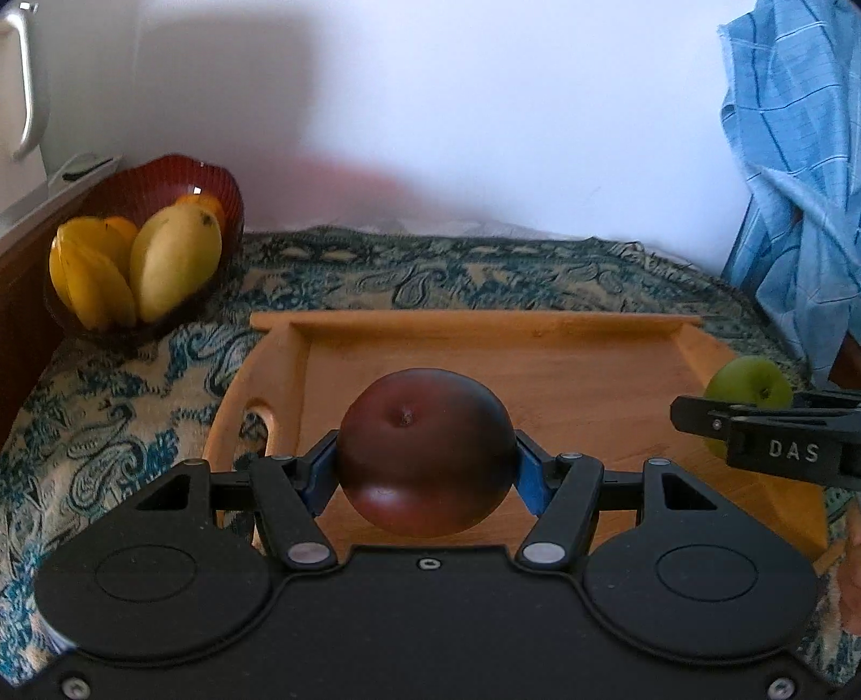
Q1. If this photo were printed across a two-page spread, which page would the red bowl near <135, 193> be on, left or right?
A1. left

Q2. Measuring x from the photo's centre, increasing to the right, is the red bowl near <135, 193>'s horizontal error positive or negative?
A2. negative

